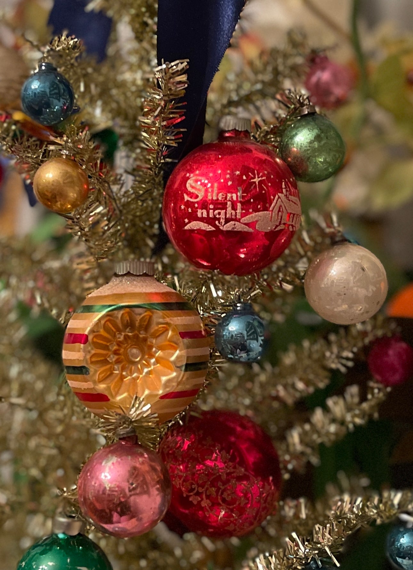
From where the camera stands, is the magenta glass ornament at pixel (x=124, y=489) or point (x=301, y=384) closer? Reply in plain English.
Answer: The magenta glass ornament at pixel (x=124, y=489), I think.
From where the camera stands, is the frosted white ornament at pixel (x=345, y=284) or point (x=133, y=97) closer? Reply in plain English.
Answer: The frosted white ornament at pixel (x=345, y=284), I think.
Please report the distance between the lens and the dark green ball ornament at pixel (x=312, y=148). Reply in plain English.
Answer: Somewhere near 0.384 m.
Give me the range from the camera to point (x=258, y=217). Reply in plain English.
Answer: 0.361 m from the camera.
